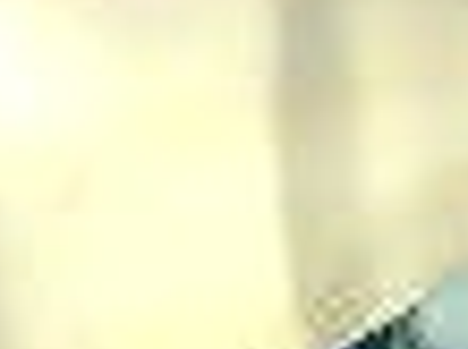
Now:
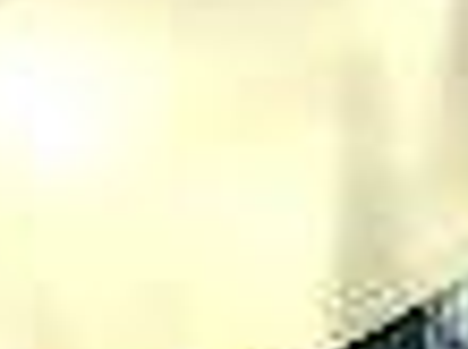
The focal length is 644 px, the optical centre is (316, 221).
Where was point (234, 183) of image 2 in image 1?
[193, 215]
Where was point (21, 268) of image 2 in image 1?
out of view
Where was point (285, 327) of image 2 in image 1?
out of view
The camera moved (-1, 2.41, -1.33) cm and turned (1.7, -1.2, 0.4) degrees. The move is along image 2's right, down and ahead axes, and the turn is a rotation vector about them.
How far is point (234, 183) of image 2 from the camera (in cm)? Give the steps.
Match in image 1: (193, 215)
Lens distortion: small
Corrected for the turn = (193, 215) rotated by (-1.7, 1.2, -0.4) degrees = (207, 235)
Disparity in y = 235 - 183 = 52 px
Pixels from centre = 235 - 221 = 14 px
Depth = (focal length * move down - pixels from centre * move ahead) / disparity = (644 * 2.41 - 14 * (-1.33)) / 52 = (1552.04 - (-18.62)) / 52 = 1570.66 / 52 = 30.2 cm
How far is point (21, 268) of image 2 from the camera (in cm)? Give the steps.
Match in image 1: out of view, so can't triangulate
Depth ≈ 23.7 cm
